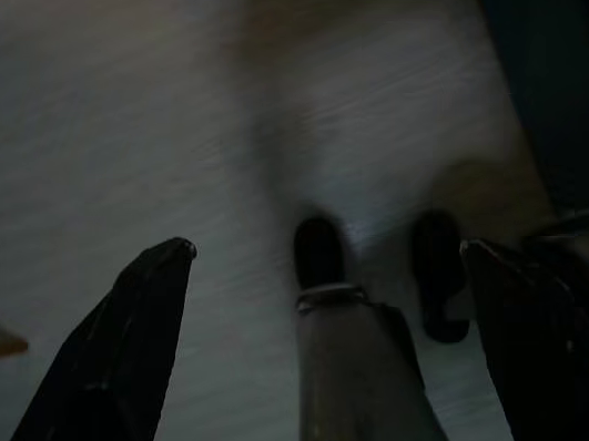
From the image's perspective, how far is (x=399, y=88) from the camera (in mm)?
605

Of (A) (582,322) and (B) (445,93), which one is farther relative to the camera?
(B) (445,93)

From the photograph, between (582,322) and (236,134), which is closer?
(582,322)

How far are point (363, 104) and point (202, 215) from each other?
0.265 meters

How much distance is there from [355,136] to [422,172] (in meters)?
0.101

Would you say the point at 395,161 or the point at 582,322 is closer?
the point at 582,322

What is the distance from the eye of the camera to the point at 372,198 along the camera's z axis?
0.610 m

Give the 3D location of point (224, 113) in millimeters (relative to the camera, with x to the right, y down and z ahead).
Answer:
(-96, -147, 618)

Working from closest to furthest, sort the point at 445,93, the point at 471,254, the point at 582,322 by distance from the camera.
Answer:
the point at 582,322
the point at 471,254
the point at 445,93

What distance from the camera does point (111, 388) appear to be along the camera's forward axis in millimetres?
67

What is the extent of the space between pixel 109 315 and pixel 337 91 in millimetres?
573

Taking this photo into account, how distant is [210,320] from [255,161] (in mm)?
231

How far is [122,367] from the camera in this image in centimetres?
7.1

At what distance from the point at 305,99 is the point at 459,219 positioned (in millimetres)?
263

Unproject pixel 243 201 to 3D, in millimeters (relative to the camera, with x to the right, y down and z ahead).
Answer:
(-69, -27, 616)

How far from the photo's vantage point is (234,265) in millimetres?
625

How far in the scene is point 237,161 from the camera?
616 mm

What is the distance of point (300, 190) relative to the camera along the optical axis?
24.32 inches

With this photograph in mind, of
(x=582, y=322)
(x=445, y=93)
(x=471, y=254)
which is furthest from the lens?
(x=445, y=93)

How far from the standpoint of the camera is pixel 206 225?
622 millimetres

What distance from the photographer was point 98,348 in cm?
7.2

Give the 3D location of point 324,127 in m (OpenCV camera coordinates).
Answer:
(0.040, -0.125, 0.610)

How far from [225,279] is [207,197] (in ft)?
0.380
